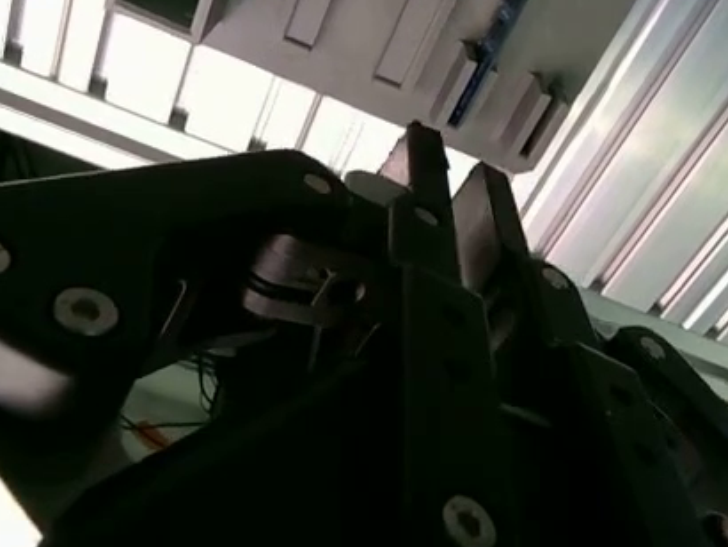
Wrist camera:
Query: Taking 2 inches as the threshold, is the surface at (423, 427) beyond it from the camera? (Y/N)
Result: Y
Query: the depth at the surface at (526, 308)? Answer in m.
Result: 0.114 meters
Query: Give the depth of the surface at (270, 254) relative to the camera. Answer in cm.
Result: 10.4 centimeters
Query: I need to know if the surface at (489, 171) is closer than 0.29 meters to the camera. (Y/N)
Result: Y
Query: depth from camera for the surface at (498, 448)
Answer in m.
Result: 0.076 meters
